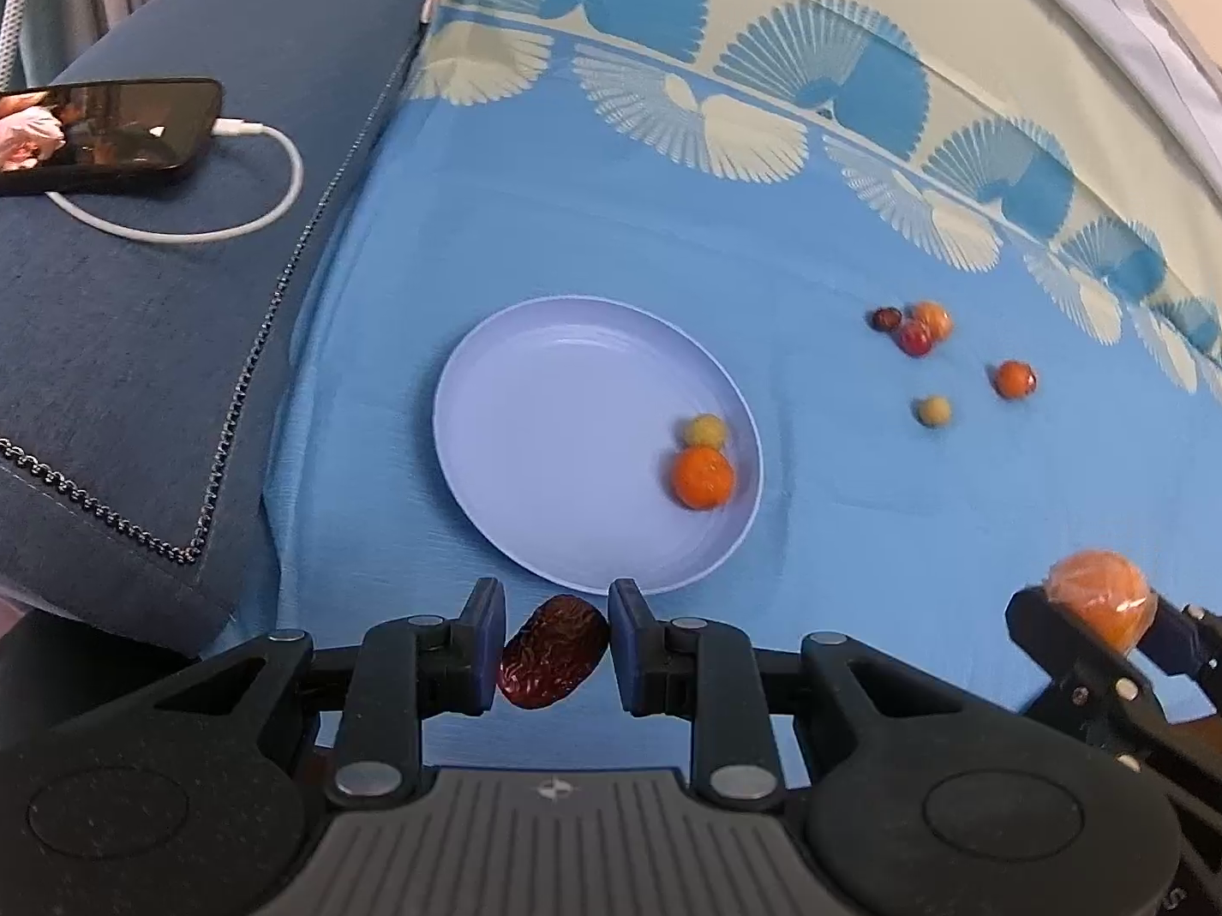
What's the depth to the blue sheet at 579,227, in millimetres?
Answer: 487 mm
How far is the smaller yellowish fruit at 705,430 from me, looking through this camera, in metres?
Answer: 0.385 m
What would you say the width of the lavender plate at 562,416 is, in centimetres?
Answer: 19.9 cm
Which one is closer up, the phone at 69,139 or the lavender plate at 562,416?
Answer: the phone
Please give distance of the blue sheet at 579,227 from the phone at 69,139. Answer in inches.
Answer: 14.7 in
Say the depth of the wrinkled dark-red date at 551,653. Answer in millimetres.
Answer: 146 mm
